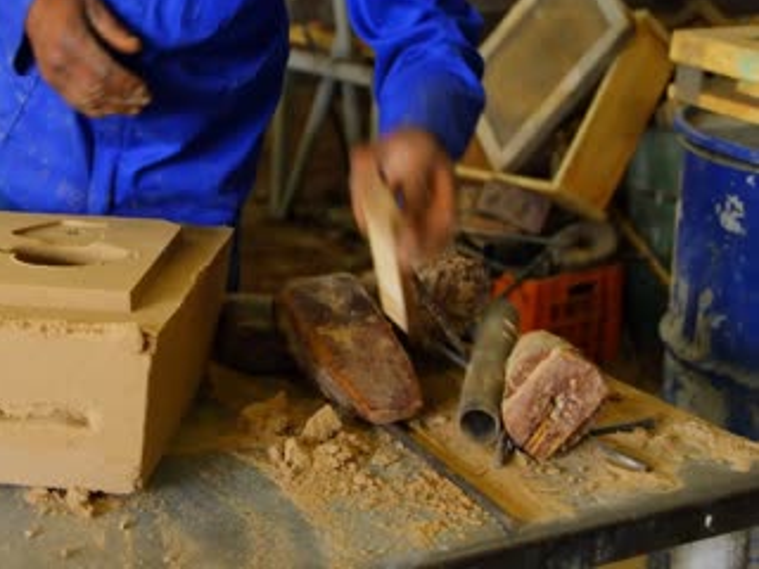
| pixel <596, 27> observed depth (m) | 4.08 |
| the orange plastic crate observed depth (m) | 4.07 |
| pixel <624, 333> observed depth (m) | 4.24 |
| pixel <39, 122> observed depth (m) | 2.59 |
